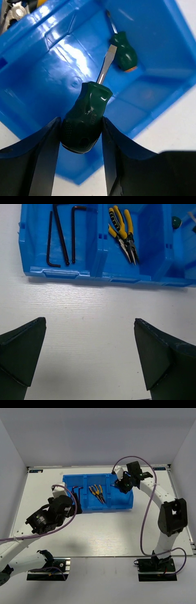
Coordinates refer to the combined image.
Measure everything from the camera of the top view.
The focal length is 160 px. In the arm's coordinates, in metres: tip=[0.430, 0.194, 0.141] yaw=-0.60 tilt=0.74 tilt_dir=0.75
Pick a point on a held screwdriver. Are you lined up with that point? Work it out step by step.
Held screwdriver: at (86, 113)
Where the gripper would land, going straight down: (81, 120)
Gap right in the picture: about 0.001 m
Gap up in the picture: about 0.011 m
Picture right, in the arm's axes = (cos(yaw), sin(yaw)) = (cos(-0.60), sin(-0.60)) = (0.825, -0.565)
Picture up, in the arm's axes = (-sin(yaw), cos(yaw)) = (0.565, 0.825)
Move = gap right * picture right + gap up * picture up = 0.001 * (0.825, -0.565) + 0.011 * (0.565, 0.825) = (0.007, 0.009) m
Target = tip + move = (0.430, 0.194) + (0.007, 0.009) = (0.437, 0.203) m
Distance to move = sqrt(0.007^2 + 0.009^2) = 0.011 m
Lined up (within 0.02 m)? 0.011 < 0.02, so yes
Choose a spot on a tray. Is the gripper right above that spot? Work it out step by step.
Tray: at (38, 62)
Where the gripper would land, going straight down: (81, 120)
Gap right in the picture: about -0.046 m
Gap up in the picture: about 0.058 m
Picture right, in the arm's axes = (cos(yaw), sin(yaw)) = (cos(-0.60), sin(-0.60)) = (0.825, -0.565)
Picture up, in the arm's axes = (-sin(yaw), cos(yaw)) = (0.565, 0.825)
Move = gap right * picture right + gap up * picture up = -0.046 * (0.825, -0.565) + 0.058 * (0.565, 0.825) = (-0.005, 0.074) m
Target = tip + move = (0.430, 0.194) + (-0.005, 0.074) = (0.425, 0.268) m
Distance to move = sqrt((-0.005)^2 + 0.074^2) = 0.074 m
Lined up (within 0.02 m)? 0.074 >= 0.02, so no
